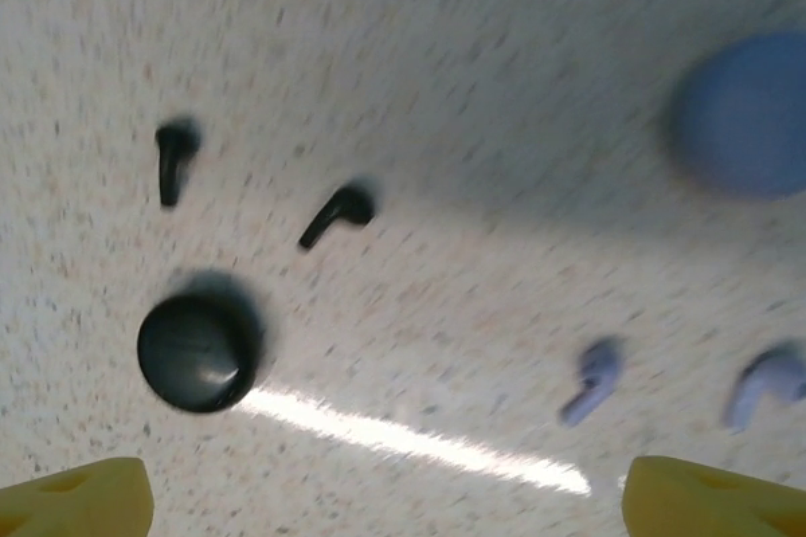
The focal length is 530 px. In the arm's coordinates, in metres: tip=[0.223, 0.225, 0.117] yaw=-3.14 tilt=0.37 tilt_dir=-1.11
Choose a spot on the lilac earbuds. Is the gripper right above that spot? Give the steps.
Lilac earbuds: at (594, 381)
Spot straight below the gripper: (433, 344)
Offset right in the image ≈ 0.057 m
Offset up in the image ≈ -0.011 m
Image right, in the arm's axes = (cos(yaw), sin(yaw)) = (cos(-3.14), sin(-3.14)) = (-1.000, -0.002)
Image up, in the arm's axes = (-sin(yaw), cos(yaw)) = (0.002, -1.000)
Move = offset right × image right + offset up × image up = 0.057 × (-1.000, -0.002) + (-0.011) × (0.002, -1.000) = (-0.057, 0.011) m
New position = tip + move = (0.223, 0.225) + (-0.057, 0.011) = (0.166, 0.236) m
Distance to move = √((-0.057)² + 0.011²) = 0.058 m
Lined up (within 0.02 m)? 0.058 ≥ 0.02, so no
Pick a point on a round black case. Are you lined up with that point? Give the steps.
Round black case: at (199, 351)
Spot straight below the gripper: (433, 344)
Offset right in the image ≈ -0.087 m
Offset up in the image ≈ -0.001 m
Image right, in the arm's axes = (cos(yaw), sin(yaw)) = (cos(-3.14), sin(-3.14)) = (-1.000, -0.002)
Image up, in the arm's axes = (-sin(yaw), cos(yaw)) = (0.002, -1.000)
Move = offset right × image right + offset up × image up = -0.087 × (-1.000, -0.002) + (-0.001) × (0.002, -1.000) = (0.087, 0.001) m
New position = tip + move = (0.223, 0.225) + (0.087, 0.001) = (0.310, 0.226) m
Distance to move = √(0.087² + 0.001²) = 0.087 m
Lined up (within 0.02 m)? 0.087 ≥ 0.02, so no
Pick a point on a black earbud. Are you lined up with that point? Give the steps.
Black earbud: at (176, 161)
Spot straight below the gripper: (433, 344)
Offset right in the image ≈ -0.096 m
Offset up in the image ≈ 0.070 m
Image right, in the arm's axes = (cos(yaw), sin(yaw)) = (cos(-3.14), sin(-3.14)) = (-1.000, -0.002)
Image up, in the arm's axes = (-sin(yaw), cos(yaw)) = (0.002, -1.000)
Move = offset right × image right + offset up × image up = -0.096 × (-1.000, -0.002) + 0.070 × (0.002, -1.000) = (0.096, -0.070) m
New position = tip + move = (0.223, 0.225) + (0.096, -0.070) = (0.319, 0.155) m
Distance to move = √(0.096² + (-0.070)²) = 0.119 m
Lined up (within 0.02 m)? 0.119 ≥ 0.02, so no
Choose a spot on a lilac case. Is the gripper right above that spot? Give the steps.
Lilac case: at (752, 112)
Spot straight below the gripper: (433, 344)
Offset right in the image ≈ 0.095 m
Offset up in the image ≈ 0.077 m
Image right, in the arm's axes = (cos(yaw), sin(yaw)) = (cos(-3.14), sin(-3.14)) = (-1.000, -0.002)
Image up, in the arm's axes = (-sin(yaw), cos(yaw)) = (0.002, -1.000)
Move = offset right × image right + offset up × image up = 0.095 × (-1.000, -0.002) + 0.077 × (0.002, -1.000) = (-0.095, -0.077) m
New position = tip + move = (0.223, 0.225) + (-0.095, -0.077) = (0.128, 0.148) m
Distance to move = √((-0.095)² + (-0.077)²) = 0.122 m
Lined up (within 0.02 m)? 0.122 ≥ 0.02, so no
